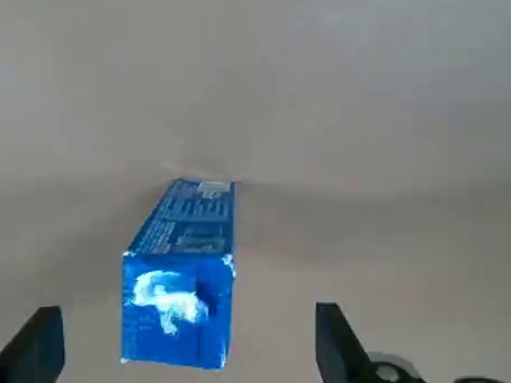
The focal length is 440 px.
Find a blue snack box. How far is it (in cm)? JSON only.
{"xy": [180, 277], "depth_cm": 21.4}
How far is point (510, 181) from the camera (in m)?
0.378
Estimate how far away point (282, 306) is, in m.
0.399
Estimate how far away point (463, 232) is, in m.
0.385
